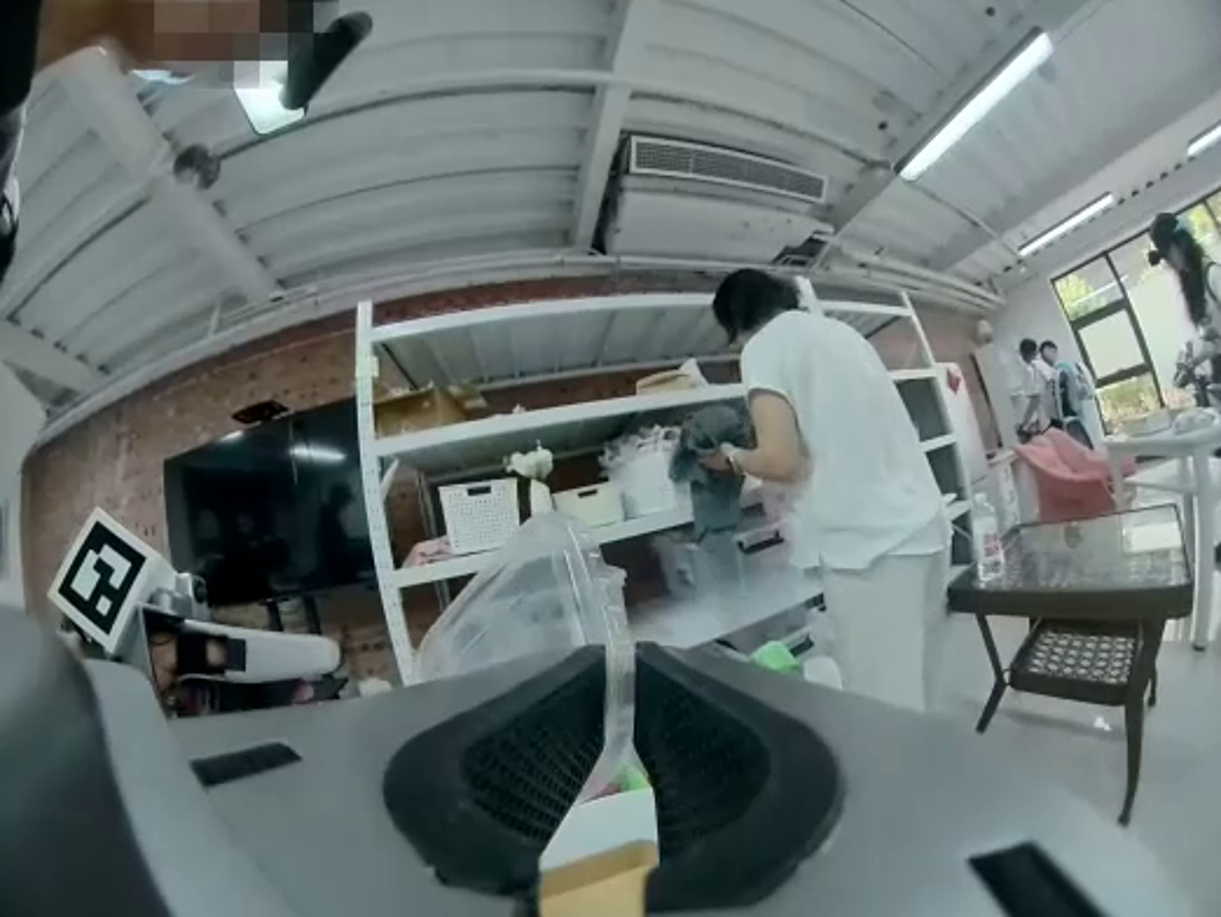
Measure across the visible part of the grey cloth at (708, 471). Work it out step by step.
Physical span ~ 43.3 cm
Edges: (697, 539), (720, 405)
Apparent span = sqrt((720 - 697)**2 + (539 - 405)**2) = 136 px
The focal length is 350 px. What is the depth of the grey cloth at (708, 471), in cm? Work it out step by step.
Depth = focal length * physical span / apparent span = 350 * 43.3 / 136 = 111.4 cm
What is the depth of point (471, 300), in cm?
183.1
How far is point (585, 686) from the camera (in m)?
0.094
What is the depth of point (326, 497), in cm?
108.0
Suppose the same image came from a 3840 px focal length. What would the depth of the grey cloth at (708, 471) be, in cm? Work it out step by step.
Depth = focal length * physical span / apparent span = 3840 * 43.3 / 136 = 1222.6 cm
